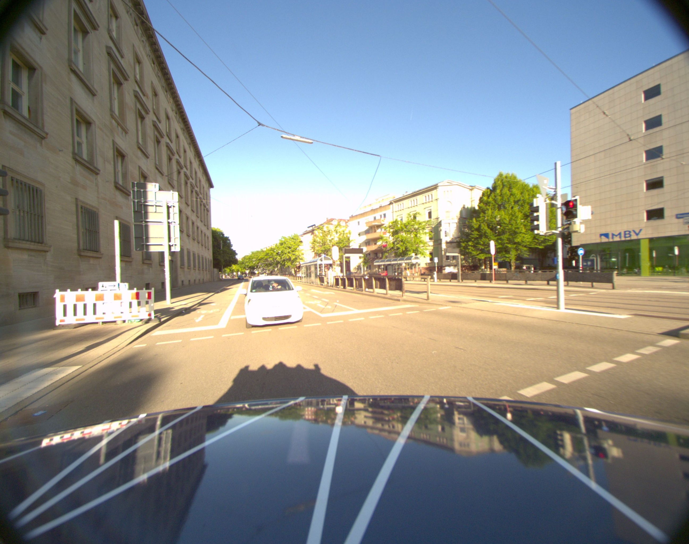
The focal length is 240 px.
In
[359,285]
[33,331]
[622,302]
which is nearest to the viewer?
[33,331]

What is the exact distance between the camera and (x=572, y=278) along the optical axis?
15502mm

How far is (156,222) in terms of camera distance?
12.7m

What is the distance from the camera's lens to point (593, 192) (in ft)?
101

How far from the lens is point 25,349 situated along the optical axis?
5501mm

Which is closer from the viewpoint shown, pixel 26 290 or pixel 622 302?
pixel 26 290

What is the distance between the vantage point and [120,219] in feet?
45.7

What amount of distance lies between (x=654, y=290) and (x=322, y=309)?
19.1 meters

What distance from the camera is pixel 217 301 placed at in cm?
1569

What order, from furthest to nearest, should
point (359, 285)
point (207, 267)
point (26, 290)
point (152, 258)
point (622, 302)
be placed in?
point (207, 267) > point (152, 258) > point (359, 285) > point (622, 302) > point (26, 290)

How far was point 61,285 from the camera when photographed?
30.7 feet

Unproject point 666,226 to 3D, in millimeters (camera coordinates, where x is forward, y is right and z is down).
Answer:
(25654, 33953, -5059)

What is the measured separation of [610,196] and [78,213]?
1898 inches

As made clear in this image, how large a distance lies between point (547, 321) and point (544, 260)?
2841 inches

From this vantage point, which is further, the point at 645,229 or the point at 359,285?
the point at 645,229

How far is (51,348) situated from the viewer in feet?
18.4

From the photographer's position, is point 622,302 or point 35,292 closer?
point 35,292

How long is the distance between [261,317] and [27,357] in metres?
4.63

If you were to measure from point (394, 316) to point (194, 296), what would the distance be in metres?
16.7

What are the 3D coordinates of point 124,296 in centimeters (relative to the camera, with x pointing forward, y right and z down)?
(783, -718, 70)

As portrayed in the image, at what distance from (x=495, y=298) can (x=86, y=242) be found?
19.2 meters

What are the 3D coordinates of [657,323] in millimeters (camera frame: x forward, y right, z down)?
(5994, 7729, 1211)

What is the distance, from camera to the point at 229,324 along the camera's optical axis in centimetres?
830
